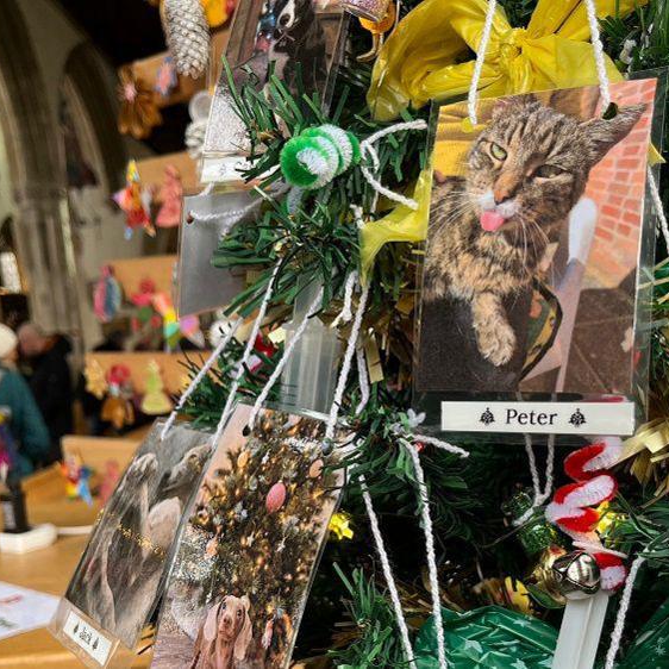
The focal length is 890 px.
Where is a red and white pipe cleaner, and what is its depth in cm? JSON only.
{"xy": [583, 505], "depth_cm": 33.3}
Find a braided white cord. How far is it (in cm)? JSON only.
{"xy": [430, 554], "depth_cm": 34.5}
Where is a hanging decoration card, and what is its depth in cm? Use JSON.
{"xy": [537, 245], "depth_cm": 32.8}
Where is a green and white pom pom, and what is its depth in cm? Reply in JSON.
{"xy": [318, 156], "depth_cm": 34.8}
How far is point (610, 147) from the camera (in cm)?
32.2
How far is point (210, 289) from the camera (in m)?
0.466
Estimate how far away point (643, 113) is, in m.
0.319
